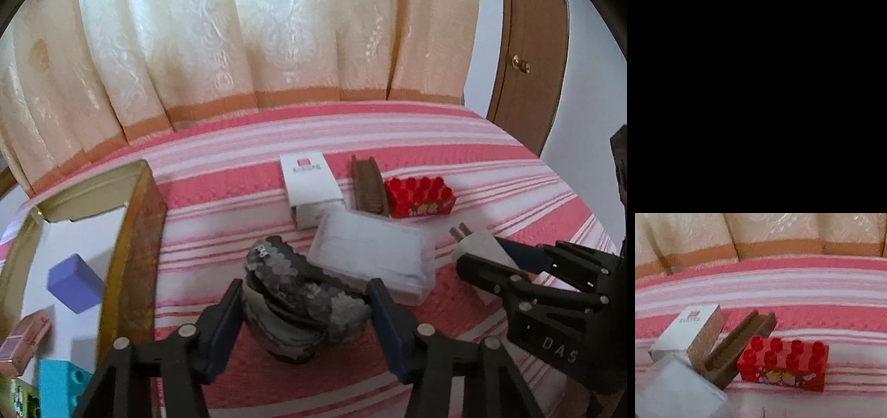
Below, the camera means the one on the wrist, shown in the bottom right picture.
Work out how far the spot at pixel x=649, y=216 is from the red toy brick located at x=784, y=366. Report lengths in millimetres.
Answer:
Around 431 mm, point to point.
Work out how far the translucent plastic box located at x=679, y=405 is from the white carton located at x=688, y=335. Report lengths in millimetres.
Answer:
Around 75 mm, point to point.
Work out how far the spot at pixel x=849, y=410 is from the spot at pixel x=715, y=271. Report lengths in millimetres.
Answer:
Around 341 mm, point to point.
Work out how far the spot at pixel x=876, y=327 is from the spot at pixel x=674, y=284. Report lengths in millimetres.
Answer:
Around 332 mm, point to point.
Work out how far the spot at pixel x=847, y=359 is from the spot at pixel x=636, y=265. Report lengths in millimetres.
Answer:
Around 459 mm, point to point.
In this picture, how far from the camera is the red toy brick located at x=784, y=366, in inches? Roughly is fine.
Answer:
Somewhere near 6 in.
